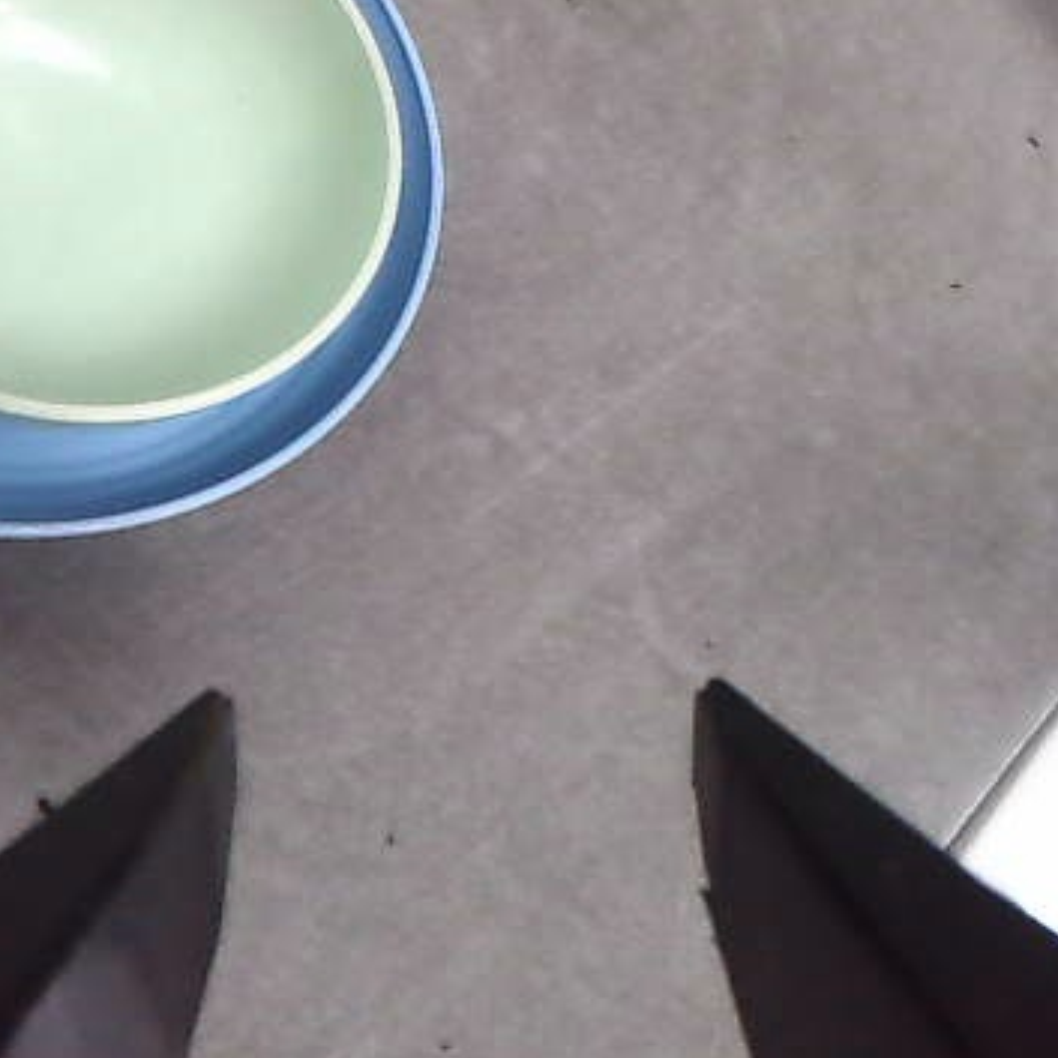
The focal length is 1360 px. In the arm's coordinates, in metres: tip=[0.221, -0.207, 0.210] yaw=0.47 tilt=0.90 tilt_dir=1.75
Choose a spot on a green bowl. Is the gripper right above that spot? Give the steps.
Green bowl: pixel (49, 127)
Where the gripper would land: (169, 955)
Error right in the image ≈ -0.050 m
Error up in the image ≈ 0.185 m
Image right, in the arm's axes = (cos(yaw), sin(yaw)) = (cos(0.47), sin(0.47)) = (0.892, 0.453)
Image up, in the arm's axes = (-sin(yaw), cos(yaw)) = (-0.453, 0.892)
Move = error right * image right + error up * image up = -0.050 * (0.892, 0.453) + 0.185 * (-0.453, 0.892) = (-0.128, 0.142) m
Goal = tip + move = (0.221, -0.207) + (-0.128, 0.142) = (0.093, -0.065) m
Distance to move = sqrt((-0.128)^2 + 0.142^2) = 0.191 m
Lined up (within 0.02 m)? 0.191 >= 0.02, so no
